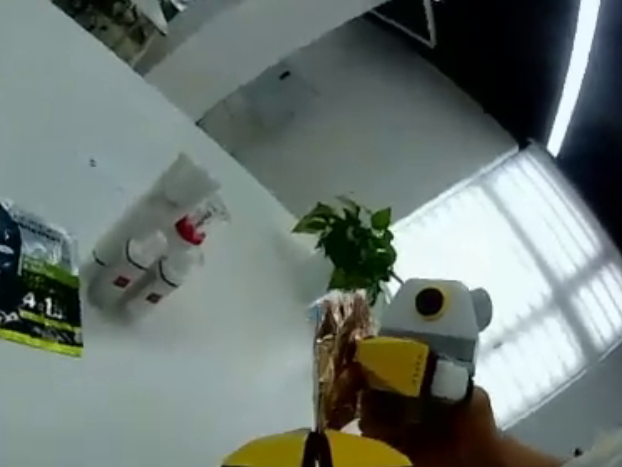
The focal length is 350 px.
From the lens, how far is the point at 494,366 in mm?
2017

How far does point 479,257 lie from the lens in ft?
7.554

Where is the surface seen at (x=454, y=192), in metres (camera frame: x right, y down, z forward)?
(1.078, -0.325, 2.500)

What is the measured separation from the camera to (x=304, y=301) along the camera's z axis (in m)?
1.066

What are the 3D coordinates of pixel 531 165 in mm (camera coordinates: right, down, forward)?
(1722, -573, 2355)

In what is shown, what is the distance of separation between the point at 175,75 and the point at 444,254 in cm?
240.2

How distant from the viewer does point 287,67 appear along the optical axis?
133.96 inches

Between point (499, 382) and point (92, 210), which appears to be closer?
point (92, 210)

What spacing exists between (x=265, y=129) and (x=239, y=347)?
9.648 ft

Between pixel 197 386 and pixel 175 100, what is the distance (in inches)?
104.94

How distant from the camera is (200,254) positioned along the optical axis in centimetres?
36.5

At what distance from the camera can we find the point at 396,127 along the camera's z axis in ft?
9.254

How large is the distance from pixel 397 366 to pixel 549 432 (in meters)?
2.546

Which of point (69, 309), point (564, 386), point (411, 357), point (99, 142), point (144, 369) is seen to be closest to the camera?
point (411, 357)

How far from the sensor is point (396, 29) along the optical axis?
3193 mm

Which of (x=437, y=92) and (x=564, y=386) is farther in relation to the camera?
(x=437, y=92)

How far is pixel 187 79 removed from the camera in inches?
96.20

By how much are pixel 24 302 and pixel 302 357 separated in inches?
24.90

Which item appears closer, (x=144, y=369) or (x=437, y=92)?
(x=144, y=369)

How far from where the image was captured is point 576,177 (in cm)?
218.4

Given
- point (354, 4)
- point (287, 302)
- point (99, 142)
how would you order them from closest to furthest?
1. point (99, 142)
2. point (287, 302)
3. point (354, 4)

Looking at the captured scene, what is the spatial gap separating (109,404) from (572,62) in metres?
2.201

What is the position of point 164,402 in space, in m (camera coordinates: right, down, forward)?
(-0.162, 0.182, 0.330)
